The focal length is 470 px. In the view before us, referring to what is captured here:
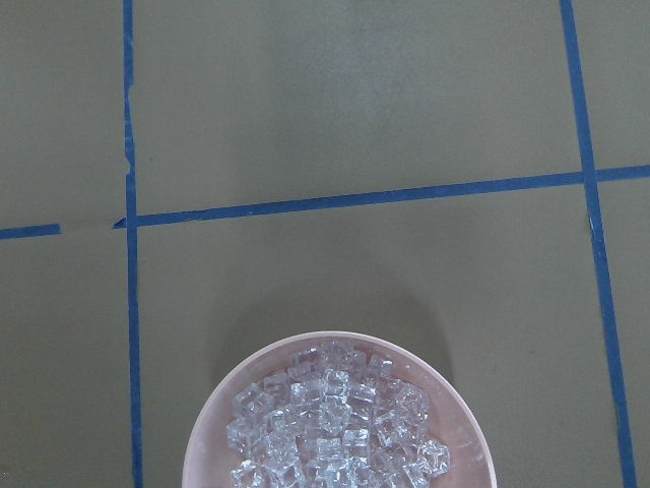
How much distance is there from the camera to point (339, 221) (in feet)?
1.363

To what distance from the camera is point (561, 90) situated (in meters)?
0.402

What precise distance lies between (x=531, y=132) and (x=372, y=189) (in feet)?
0.472

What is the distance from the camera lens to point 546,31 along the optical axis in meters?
0.408

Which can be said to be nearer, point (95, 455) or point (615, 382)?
point (615, 382)

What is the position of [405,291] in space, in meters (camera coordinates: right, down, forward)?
(0.068, 0.042, 0.403)

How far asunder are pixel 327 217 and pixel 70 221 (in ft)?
0.809

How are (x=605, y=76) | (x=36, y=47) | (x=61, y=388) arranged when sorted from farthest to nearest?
(x=36, y=47) → (x=61, y=388) → (x=605, y=76)

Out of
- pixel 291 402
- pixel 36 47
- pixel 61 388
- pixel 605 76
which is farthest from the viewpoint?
pixel 36 47

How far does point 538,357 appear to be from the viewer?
0.385m

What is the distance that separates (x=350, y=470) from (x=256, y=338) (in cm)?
13.4

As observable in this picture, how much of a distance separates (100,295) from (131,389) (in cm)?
9.2

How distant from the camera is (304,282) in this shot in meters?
0.414

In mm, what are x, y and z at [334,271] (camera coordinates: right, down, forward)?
(7, 26, 412)

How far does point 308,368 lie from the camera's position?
35.0 cm

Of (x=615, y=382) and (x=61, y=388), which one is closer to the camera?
(x=615, y=382)

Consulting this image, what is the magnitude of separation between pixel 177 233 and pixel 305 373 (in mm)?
181

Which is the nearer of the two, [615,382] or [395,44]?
[615,382]

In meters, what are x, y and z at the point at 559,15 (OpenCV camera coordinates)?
(0.203, -0.198, 0.408)

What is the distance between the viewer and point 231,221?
0.428 m

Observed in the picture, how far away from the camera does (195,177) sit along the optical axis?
436 mm

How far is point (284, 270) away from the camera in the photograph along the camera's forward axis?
41.7 centimetres

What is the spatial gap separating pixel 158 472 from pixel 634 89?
20.72 inches
